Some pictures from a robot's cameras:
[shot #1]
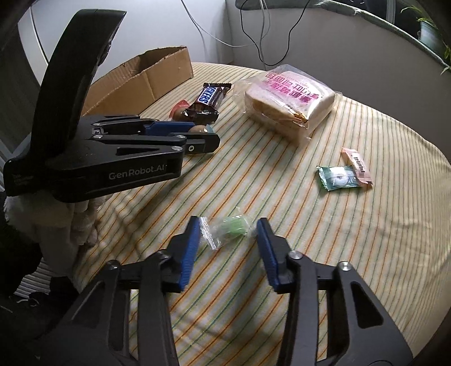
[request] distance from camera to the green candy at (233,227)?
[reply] Close to 120 millimetres.
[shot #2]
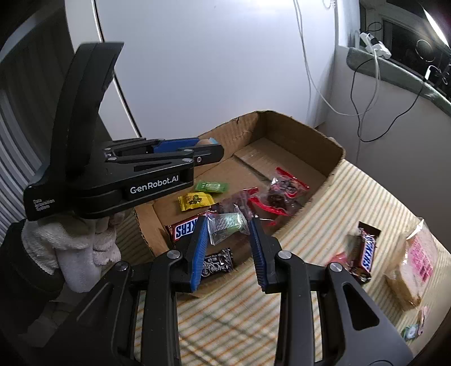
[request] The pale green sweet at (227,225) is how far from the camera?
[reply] Somewhere near 131 millimetres.
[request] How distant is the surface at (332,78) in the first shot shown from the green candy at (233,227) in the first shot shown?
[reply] About 597 millimetres apart.
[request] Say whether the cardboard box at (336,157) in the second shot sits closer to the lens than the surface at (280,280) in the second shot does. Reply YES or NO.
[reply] NO
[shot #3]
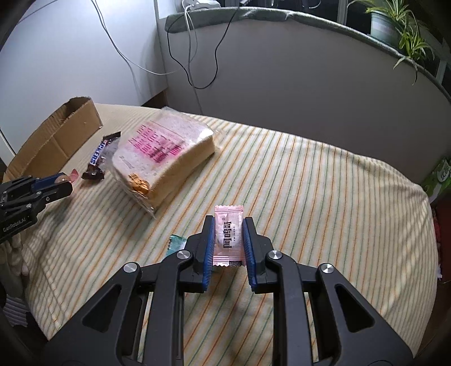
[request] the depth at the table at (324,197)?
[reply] Roughly 158 millimetres from the viewpoint.
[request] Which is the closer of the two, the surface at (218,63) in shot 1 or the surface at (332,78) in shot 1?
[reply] The surface at (332,78) in shot 1 is nearer the lens.
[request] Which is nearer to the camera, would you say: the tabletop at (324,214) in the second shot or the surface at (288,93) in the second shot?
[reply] The tabletop at (324,214) in the second shot is closer.
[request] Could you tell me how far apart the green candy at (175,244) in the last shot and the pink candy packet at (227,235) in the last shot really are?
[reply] approx 50 millimetres
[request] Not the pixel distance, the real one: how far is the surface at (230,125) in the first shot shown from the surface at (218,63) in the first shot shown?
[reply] Approximately 559 millimetres.
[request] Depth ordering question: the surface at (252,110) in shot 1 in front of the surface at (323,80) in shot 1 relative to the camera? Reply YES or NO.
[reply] YES
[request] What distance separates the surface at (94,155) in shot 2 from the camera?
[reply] Approximately 107 millimetres.
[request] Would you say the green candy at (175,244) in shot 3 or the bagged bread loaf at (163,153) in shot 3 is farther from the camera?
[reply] The more distant is the bagged bread loaf.
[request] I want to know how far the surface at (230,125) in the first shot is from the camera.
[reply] Roughly 192 millimetres.
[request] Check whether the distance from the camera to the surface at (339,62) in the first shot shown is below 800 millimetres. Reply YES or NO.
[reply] YES
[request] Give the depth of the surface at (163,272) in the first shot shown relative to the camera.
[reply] Depth: 67 millimetres.
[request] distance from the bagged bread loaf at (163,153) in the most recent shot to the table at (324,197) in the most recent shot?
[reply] Around 168 millimetres, point to point.
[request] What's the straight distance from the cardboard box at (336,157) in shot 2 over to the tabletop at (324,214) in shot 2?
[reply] The distance is about 81 millimetres.
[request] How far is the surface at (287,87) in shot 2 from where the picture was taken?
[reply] Around 365 millimetres.
